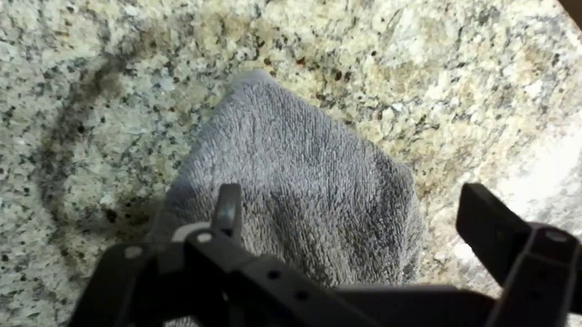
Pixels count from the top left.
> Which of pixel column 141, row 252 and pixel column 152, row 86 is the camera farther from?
pixel column 152, row 86
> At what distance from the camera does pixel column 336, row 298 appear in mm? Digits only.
82
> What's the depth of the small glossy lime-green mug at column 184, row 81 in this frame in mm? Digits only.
can't see any small glossy lime-green mug
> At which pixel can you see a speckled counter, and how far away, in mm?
column 88, row 44, 244 millimetres
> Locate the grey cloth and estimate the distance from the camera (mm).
column 296, row 154, 254 millimetres
